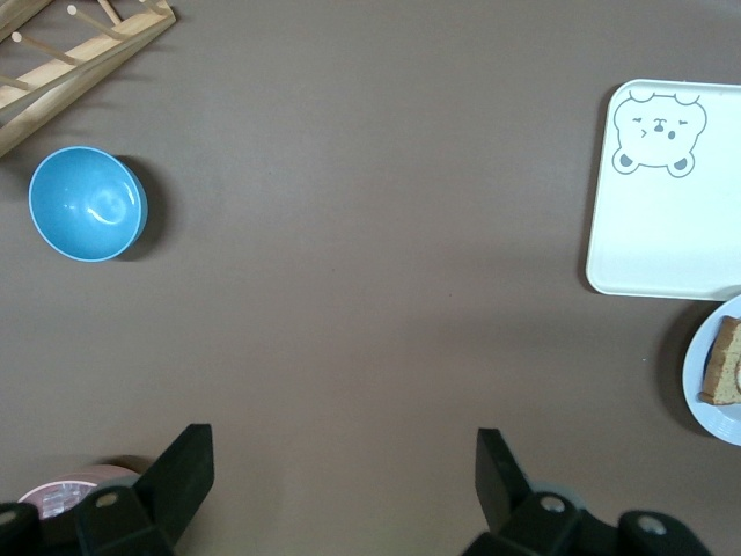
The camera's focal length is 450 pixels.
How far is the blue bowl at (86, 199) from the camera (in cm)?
53.7
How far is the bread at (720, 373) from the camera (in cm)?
56.1
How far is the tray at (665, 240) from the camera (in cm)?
56.1
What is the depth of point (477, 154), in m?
0.559
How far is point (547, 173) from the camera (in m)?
0.563
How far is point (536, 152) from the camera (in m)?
0.559
